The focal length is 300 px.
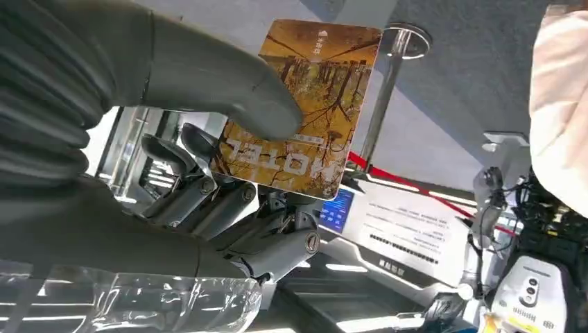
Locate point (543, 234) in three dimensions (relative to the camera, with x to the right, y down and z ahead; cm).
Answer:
(117.8, 31.3, 140.6)

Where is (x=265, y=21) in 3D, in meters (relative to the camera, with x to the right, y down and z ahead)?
(-0.216, -1.096, 2.231)

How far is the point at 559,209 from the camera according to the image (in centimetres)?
144.1

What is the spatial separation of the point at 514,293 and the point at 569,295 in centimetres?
19.3

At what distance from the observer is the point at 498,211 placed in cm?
164.6

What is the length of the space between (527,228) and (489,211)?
20.8cm

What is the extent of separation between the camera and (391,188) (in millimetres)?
6987

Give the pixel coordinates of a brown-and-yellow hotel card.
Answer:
(306, 103)

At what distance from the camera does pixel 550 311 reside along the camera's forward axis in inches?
50.64

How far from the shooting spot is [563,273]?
129.0 cm

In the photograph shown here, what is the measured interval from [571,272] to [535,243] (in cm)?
16.6

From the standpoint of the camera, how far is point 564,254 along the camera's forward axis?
1.32 m

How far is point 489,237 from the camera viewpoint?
1625 millimetres

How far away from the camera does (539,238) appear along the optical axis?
1411mm
